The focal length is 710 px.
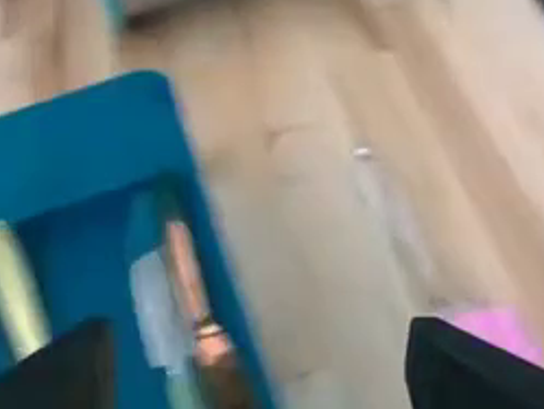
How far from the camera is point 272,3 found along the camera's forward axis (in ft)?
1.755

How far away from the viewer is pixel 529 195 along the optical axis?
0.387 metres

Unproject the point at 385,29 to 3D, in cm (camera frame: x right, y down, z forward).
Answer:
(7.6, -11.9, 49.8)

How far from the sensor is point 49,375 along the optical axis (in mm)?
80

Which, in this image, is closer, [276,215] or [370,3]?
[276,215]

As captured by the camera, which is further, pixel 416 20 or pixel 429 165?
pixel 416 20

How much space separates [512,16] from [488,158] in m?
0.134

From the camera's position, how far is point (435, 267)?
36.4 cm

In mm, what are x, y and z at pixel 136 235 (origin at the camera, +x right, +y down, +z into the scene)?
(-77, 17, 394)

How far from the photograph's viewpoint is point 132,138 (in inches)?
15.70

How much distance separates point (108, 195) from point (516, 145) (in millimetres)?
236

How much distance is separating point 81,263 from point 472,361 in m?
0.326

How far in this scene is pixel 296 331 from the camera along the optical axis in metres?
0.348

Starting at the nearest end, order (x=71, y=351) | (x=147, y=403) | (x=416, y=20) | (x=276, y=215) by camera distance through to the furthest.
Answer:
(x=71, y=351), (x=147, y=403), (x=276, y=215), (x=416, y=20)

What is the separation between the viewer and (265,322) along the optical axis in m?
0.353

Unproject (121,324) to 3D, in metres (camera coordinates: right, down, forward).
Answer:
(-0.078, 0.062, 0.358)

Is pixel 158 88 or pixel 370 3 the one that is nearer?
pixel 158 88

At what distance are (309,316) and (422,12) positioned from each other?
256mm

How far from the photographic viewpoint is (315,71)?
47.9 cm

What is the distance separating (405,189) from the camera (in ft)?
1.314

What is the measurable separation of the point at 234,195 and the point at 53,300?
0.119m

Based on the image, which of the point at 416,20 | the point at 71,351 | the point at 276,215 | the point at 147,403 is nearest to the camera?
the point at 71,351

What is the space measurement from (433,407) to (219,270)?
27.5cm
